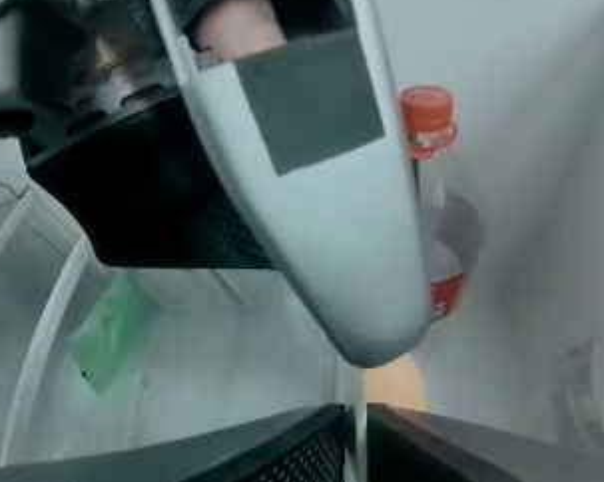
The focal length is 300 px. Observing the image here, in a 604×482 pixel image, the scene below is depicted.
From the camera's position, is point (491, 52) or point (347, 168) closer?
point (347, 168)

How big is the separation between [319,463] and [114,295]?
43.5 centimetres

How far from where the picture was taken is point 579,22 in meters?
0.128

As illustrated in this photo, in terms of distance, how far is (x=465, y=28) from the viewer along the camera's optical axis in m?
0.157

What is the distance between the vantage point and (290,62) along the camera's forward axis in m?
0.047

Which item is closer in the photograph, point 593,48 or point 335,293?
point 335,293

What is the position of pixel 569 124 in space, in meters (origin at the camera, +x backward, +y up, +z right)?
(-0.183, 0.102, 0.213)

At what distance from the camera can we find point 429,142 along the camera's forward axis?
14.6cm

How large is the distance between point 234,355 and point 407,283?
1.348ft

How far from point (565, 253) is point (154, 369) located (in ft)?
1.851

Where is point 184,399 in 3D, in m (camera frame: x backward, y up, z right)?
(-0.401, -0.225, -0.177)

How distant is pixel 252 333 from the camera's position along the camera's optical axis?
444 mm

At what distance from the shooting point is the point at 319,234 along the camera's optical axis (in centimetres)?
6.1

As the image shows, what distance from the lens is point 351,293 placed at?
0.069m

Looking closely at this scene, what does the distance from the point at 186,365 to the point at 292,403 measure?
0.581 ft

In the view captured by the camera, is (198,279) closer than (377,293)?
No

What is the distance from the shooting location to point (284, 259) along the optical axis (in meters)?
0.064

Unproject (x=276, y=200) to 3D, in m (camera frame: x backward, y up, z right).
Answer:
(-0.056, 0.008, -0.005)

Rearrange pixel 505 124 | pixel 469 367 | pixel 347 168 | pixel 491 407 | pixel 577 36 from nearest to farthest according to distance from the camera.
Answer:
pixel 347 168
pixel 577 36
pixel 505 124
pixel 491 407
pixel 469 367

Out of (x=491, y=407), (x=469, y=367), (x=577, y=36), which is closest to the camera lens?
(x=577, y=36)

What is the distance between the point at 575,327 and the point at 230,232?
29.4cm

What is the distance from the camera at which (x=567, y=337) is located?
20.7 centimetres

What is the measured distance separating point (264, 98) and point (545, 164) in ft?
0.930
